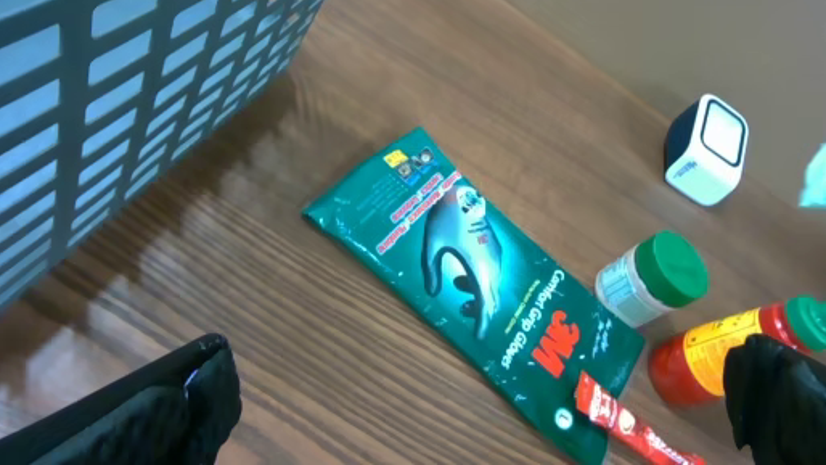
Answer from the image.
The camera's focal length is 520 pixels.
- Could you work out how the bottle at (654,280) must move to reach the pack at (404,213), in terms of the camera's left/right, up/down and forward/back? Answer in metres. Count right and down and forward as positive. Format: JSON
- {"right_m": -0.208, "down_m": -0.060, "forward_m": -0.032}
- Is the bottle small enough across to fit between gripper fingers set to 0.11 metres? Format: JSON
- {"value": true}
